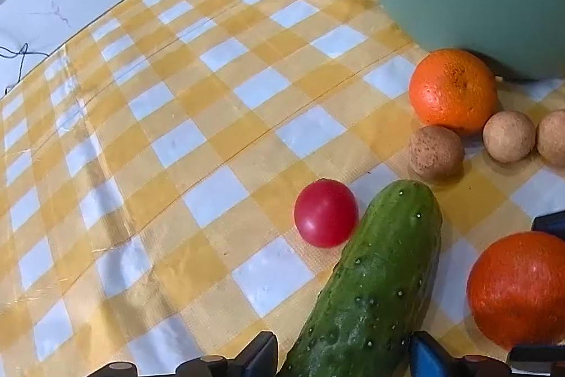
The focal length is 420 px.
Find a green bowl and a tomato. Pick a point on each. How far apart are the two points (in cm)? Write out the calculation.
Green bowl: pixel (510, 18), depth ≈ 16.1 cm
Tomato: pixel (326, 213), depth ≈ 17.5 cm
Difference in the image plane ≈ 12.2 cm
Depth difference = 17.5 − 16.1 = 1.4 cm
Straight-line distance = √(difference in the image plane² + depth difference²) = √(12.2² + 1.4²) = 12.3 cm
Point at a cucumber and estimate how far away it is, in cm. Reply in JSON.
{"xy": [353, 344], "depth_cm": 13.3}
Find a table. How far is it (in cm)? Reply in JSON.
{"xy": [129, 159], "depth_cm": 23.8}
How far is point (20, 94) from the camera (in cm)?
31.7
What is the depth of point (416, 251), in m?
0.150
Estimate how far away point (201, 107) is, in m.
0.248
